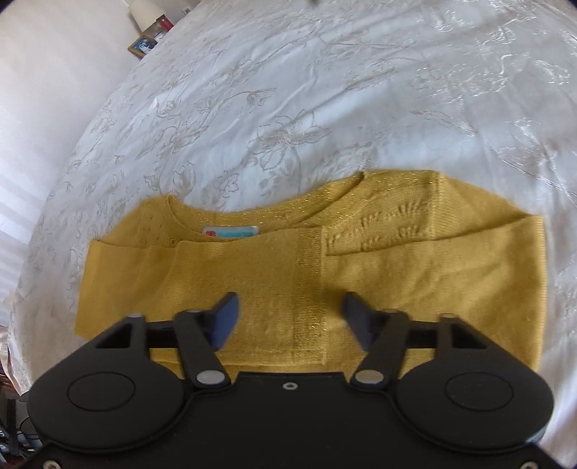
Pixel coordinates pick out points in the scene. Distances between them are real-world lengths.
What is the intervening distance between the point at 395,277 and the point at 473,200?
6.5cm

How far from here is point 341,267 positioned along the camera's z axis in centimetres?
15.1

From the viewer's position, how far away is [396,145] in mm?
165

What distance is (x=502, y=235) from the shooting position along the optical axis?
11.5cm

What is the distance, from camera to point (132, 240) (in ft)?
0.885

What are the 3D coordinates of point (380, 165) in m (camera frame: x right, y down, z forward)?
(0.057, -0.046, 0.164)

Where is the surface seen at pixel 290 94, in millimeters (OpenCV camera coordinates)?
(-2, -142, 242)

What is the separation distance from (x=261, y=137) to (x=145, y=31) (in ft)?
5.874

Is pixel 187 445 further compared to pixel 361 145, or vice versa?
pixel 361 145

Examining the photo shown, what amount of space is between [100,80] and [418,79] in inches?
69.26

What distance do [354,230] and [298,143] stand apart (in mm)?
93

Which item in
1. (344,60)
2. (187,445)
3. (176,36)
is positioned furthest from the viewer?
(176,36)

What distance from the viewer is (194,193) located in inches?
9.68

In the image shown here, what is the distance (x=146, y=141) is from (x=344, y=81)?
324 mm

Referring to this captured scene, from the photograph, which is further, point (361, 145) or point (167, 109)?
point (167, 109)

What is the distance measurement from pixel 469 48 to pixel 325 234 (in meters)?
0.242

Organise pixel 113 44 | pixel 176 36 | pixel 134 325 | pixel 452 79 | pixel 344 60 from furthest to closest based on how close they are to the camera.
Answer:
pixel 113 44 → pixel 176 36 → pixel 344 60 → pixel 452 79 → pixel 134 325

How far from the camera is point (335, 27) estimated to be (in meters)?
0.281

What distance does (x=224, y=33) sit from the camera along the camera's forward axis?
0.492 metres

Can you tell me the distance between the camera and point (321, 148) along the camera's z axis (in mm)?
193

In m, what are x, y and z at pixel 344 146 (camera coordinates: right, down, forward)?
(0.037, -0.065, 0.184)

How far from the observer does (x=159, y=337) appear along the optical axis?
0.276 feet

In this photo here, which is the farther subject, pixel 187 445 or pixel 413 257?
pixel 413 257
